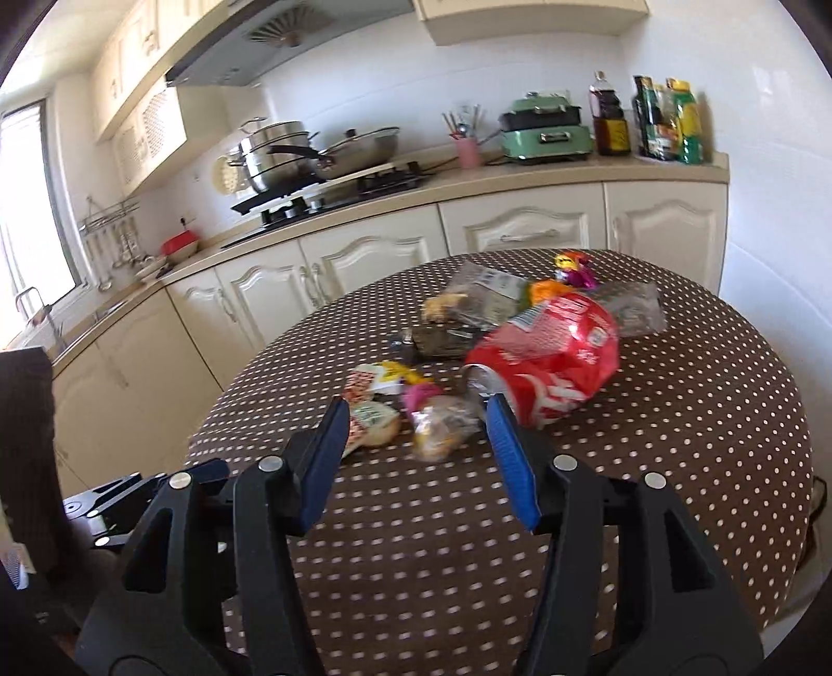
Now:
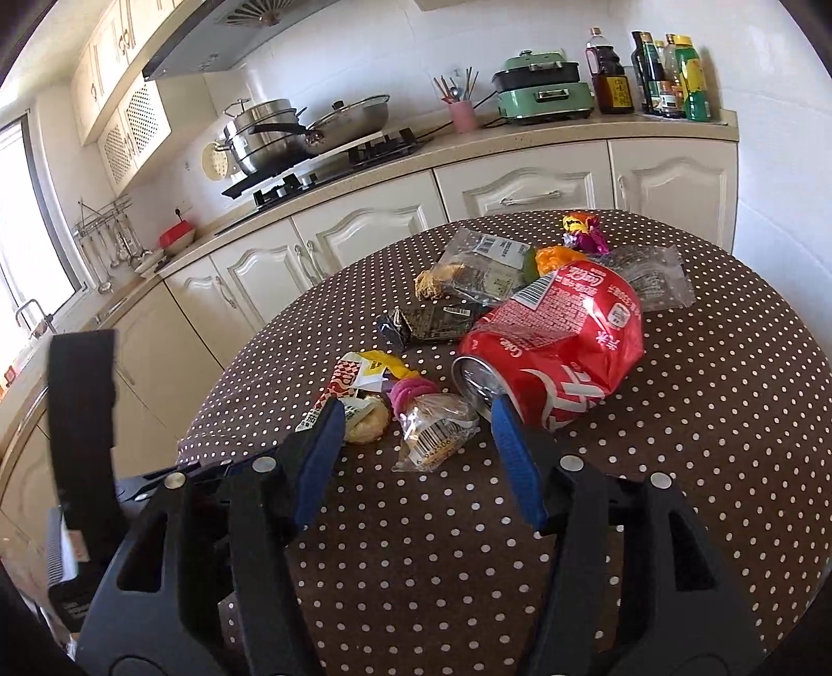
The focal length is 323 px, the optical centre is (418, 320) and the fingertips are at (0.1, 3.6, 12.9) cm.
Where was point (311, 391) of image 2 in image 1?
[326, 396]
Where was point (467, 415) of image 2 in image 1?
[470, 414]
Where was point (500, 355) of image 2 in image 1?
[500, 363]
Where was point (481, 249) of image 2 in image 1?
[483, 281]
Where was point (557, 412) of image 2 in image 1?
[544, 410]
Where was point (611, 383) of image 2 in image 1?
[590, 390]
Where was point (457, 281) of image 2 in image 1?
[461, 307]
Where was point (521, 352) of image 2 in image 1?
[518, 361]
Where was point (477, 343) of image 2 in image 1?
[481, 354]
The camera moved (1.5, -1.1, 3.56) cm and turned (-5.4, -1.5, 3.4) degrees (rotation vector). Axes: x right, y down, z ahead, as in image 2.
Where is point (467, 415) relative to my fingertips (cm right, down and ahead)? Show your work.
Same point in image 1: (470, 414)
Lens distortion: small
Without the rotation = (470, 414) rotated by (5.4, 1.5, -3.4) degrees = (482, 379)
Disparity in y = 379 - 415 = -36 px
Pixels from centre = 379 - 320 = 59 px
Depth = (focal length * move down - pixels from centre * move ahead) / disparity = (323 * (-1.1) - 59 * 3.56) / (-36) = (-355.3 - 210.04) / (-36) = -565.34 / (-36) = 15.7 cm
Right of the camera: about 2.5 cm
Down from the camera: about 4.8 cm
From the fingertips = (right, down, depth) - fingertips = (2.5, 4.8, 15.7) - (0.1, 3.6, 12.9) = (2.4, 1.2, 2.8) cm
Between the fingers? no
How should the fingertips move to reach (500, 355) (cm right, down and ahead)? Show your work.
Same point in image 1: (500, 363)
Lens distortion: small
Without the rotation = (500, 363) rotated by (5.4, 1.5, -3.4) degrees = (510, 327)
Disparity in y = 327 - 355 = -28 px
Pixels from centre = 327 - 320 = 7 px
Depth = (focal length * move down - pixels from centre * move ahead) / disparity = (323 * (-1.1) - 7 * 3.56) / (-28) = (-355.3 - 24.92) / (-28) = -380.22 / (-28) = 13.6 cm
Right of the camera = (x - centre x) * depth / focal length = (500 - 418) * 13.6 / 323 = 3.5 cm
Down from the camera = (y - centre y) * depth / focal length = (355 - 320) * 13.6 / 323 = 1.5 cm
From the fingertips = (right, down, depth) - fingertips = (3.5, 1.5, 13.6) - (0.1, 3.6, 12.9) = (3.4, -2.1, 0.7) cm
Between the fingers? no
